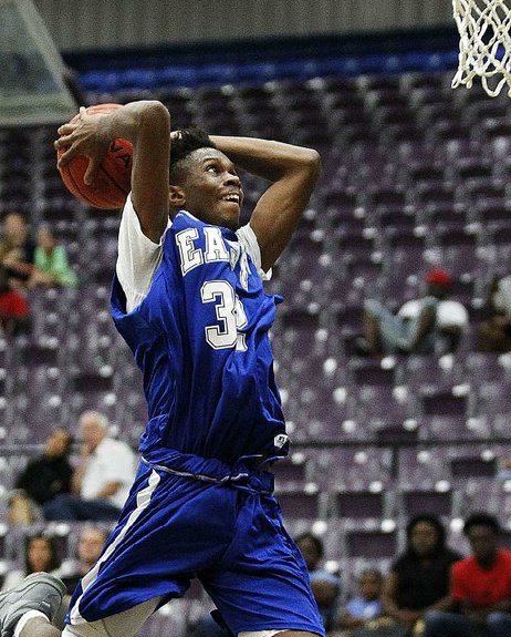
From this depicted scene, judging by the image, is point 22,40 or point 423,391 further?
point 22,40

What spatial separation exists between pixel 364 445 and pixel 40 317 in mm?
5122

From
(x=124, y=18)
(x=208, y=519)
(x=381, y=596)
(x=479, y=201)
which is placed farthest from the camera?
(x=124, y=18)

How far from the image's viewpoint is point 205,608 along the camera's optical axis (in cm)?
1198

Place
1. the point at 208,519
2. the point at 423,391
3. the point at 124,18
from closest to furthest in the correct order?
the point at 208,519 < the point at 423,391 < the point at 124,18

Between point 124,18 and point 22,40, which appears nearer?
point 22,40

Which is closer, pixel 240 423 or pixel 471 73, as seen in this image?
pixel 240 423

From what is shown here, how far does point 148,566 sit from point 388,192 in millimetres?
13811

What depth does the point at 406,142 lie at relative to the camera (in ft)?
65.7

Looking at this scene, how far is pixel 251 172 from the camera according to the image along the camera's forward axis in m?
5.49

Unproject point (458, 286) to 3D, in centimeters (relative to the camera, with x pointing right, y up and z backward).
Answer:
(165, 26, -1599)

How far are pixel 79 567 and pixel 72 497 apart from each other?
117 centimetres

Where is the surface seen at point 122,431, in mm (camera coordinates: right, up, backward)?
(-1005, -850, -14835)

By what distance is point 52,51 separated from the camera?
1909 cm

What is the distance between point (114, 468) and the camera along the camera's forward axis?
518 inches

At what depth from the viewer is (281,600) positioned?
5042mm

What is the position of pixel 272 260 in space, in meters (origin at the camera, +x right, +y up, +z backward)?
(0.05, 0.16, -5.51)

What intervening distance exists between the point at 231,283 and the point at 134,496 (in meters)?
0.62

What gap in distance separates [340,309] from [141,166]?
11152 mm

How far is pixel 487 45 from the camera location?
652cm

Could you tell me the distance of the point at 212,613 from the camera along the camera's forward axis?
5.19 m

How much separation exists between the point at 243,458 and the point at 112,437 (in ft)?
29.8

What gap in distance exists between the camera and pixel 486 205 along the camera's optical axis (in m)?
17.7
